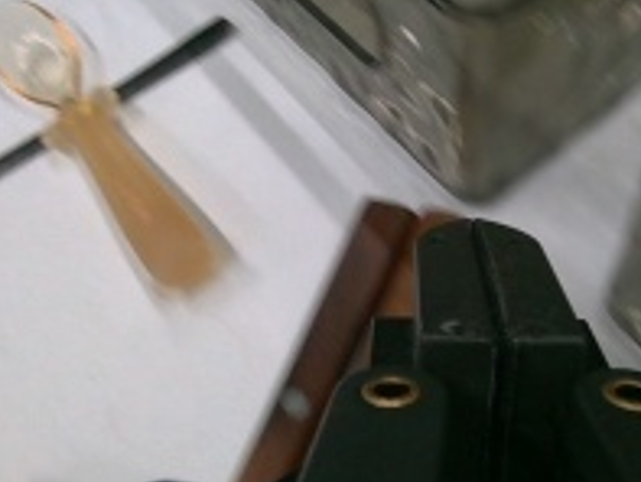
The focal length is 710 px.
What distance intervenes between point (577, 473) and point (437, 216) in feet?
0.425

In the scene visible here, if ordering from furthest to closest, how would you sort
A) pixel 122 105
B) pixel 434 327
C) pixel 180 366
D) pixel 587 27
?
pixel 122 105 → pixel 180 366 → pixel 587 27 → pixel 434 327

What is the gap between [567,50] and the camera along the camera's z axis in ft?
0.530

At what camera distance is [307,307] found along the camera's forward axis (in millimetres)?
197

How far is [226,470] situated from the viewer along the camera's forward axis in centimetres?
18.0

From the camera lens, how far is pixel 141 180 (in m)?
0.218

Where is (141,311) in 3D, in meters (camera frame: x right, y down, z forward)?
(-0.049, 0.020, 0.206)

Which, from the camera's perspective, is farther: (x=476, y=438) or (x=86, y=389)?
(x=86, y=389)

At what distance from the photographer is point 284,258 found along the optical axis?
0.205m

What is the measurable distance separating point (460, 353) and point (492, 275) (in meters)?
0.015

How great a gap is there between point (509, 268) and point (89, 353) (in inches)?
5.85

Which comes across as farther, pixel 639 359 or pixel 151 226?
pixel 151 226

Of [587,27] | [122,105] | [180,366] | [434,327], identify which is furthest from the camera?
[122,105]

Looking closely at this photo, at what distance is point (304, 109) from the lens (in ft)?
0.752

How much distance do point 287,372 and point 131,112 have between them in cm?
11.2

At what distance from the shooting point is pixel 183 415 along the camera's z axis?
0.622 feet

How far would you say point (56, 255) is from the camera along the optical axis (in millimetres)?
221

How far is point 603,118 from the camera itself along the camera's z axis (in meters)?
0.206

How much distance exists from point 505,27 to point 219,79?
0.412 feet

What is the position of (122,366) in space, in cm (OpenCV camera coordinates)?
(-5.3, 3.4, 19.9)

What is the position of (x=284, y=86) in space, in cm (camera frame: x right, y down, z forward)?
(-1.1, -5.1, 23.5)

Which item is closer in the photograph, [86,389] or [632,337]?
[632,337]

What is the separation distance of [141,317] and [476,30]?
0.123 meters
